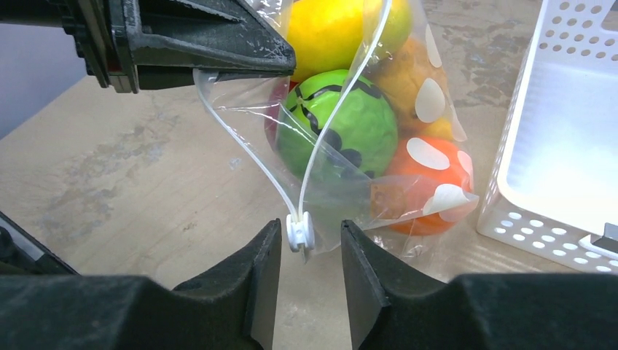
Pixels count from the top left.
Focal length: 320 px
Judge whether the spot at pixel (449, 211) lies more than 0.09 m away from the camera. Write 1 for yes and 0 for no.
1

